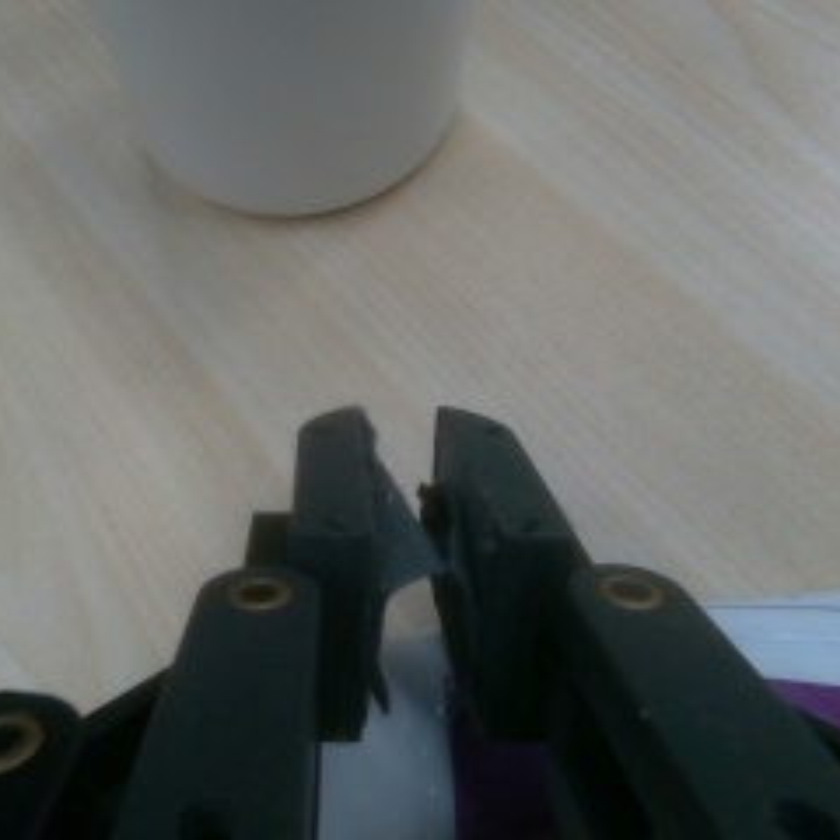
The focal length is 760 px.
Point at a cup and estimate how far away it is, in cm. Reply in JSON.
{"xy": [288, 92], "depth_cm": 12.7}
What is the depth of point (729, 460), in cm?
13.0
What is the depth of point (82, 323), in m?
0.15
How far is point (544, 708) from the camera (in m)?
0.07
